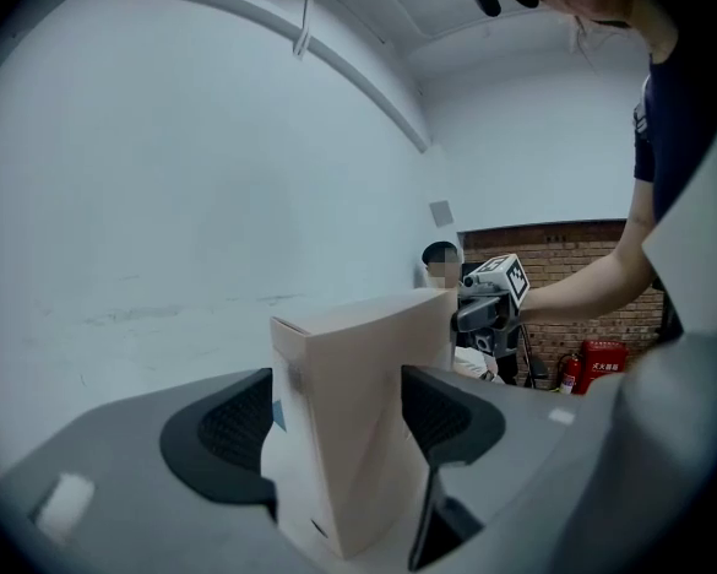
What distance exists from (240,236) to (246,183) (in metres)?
0.137

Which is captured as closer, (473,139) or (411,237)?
(411,237)

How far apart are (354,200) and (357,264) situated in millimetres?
253

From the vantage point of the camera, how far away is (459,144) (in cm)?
132.2

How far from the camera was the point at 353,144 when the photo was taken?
67.0cm

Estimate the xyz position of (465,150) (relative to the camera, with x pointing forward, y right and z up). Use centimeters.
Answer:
(130.2, 97.7, 120.4)

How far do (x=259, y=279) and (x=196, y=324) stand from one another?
175mm

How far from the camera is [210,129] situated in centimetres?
27.2

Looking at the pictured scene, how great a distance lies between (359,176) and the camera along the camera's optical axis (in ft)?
2.303

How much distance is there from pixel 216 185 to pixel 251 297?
0.903ft

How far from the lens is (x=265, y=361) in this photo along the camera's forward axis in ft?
1.373

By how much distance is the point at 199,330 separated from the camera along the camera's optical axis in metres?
0.304

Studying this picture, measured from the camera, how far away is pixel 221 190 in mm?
323

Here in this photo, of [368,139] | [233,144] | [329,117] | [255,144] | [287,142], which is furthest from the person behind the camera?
[368,139]

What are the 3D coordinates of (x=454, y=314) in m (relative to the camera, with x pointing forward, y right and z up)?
(0.222, 0.121, -0.035)

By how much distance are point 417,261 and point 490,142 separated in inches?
52.03

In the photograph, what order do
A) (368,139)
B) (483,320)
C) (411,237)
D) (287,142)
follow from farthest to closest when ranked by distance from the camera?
(411,237), (368,139), (287,142), (483,320)

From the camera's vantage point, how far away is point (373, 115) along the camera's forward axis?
80.2 centimetres

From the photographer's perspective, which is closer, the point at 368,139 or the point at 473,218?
the point at 368,139

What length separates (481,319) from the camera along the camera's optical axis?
0.734 feet

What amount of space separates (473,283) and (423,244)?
100.8 cm

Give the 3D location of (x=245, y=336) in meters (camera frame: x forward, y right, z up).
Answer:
(0.384, -0.263, -0.120)
